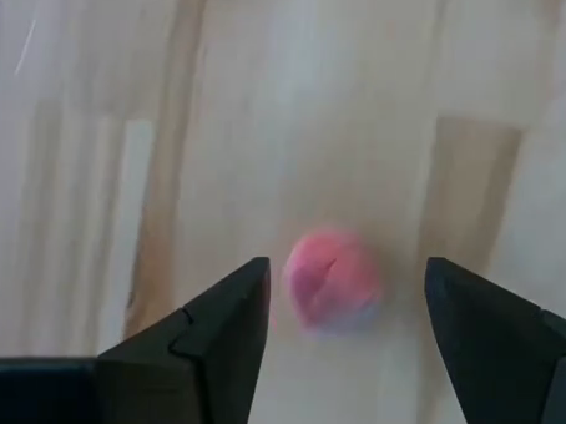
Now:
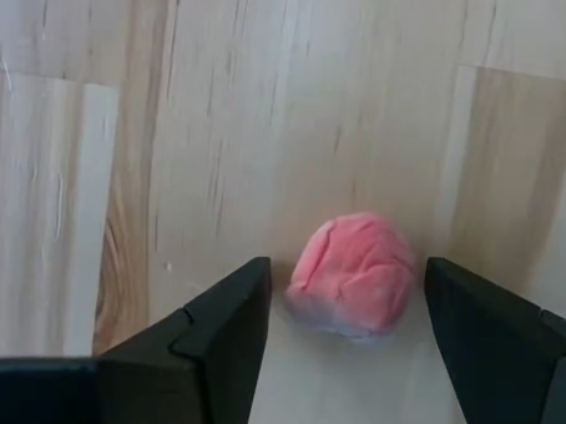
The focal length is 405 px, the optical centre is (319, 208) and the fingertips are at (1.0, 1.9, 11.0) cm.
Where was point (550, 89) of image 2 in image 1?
[494, 131]
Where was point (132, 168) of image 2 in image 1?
[163, 186]
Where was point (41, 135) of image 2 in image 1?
[89, 158]
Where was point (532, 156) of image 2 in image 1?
[481, 183]
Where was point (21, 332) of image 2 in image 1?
[64, 320]
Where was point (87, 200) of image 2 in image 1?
[124, 211]
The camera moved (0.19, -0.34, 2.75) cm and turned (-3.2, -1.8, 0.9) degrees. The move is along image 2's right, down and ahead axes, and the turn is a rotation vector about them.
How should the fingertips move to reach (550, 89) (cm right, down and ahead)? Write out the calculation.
Match in image 1: (494, 131)
Lens distortion: small
Without the rotation = (494, 131) rotated by (3.2, 1.8, -0.9) degrees = (510, 103)
Disparity in x = 510 − 550 = -40 px
Pixels from centre = 510 − 319 = 191 px
Depth = (focal length × move right − pixels from centre × move ahead) / disparity = (405 × 0.19 − 191 × 2.75) / (-40) = (76.95 − 525.25) / (-40) = -448.3 / (-40) = 11.2 cm
Right of the camera = (x − centre x) × depth / focal length = (550 − 319) × 11.2 / 405 = 6.4 cm
Down from the camera = (y − centre y) × depth / focal length = (89 − 208) × 11.2 / 405 = -3.3 cm
From the fingertips = (right, down, depth) − fingertips = (6.4, -3.3, 11.2) − (1.0, 1.9, 11.0) = (5.4, -5.2, 0.2) cm
Would closing now pinch that exact spot? no
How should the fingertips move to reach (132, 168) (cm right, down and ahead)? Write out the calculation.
Match in image 1: (163, 186)
Lens distortion: small
Without the rotation = (163, 186) rotated by (3.2, 1.8, -0.9) degrees = (176, 166)
Disparity in x = 176 − 132 = 44 px
Pixels from centre = 176 − 319 = -143 px
Depth = (focal length × move right − pixels from centre × move ahead) / disparity = (405 × 0.19 − (-143) × 2.75) / 44 = (76.95 − (-393.25)) / 44 = 470.2 / 44 = 10.7 cm
Right of the camera = (x − centre x) × depth / focal length = (132 − 319) × 10.7 / 405 = -4.9 cm
Down from the camera = (y − centre y) × depth / focal length = (168 − 208) × 10.7 / 405 = -1.1 cm
From the fingertips = (right, down, depth) − fingertips = (-4.9, -1.1, 10.7) − (1.0, 1.9, 11.0) = (-5.9, -3.0, -0.3) cm
Would closing now pinch that exact spot? no
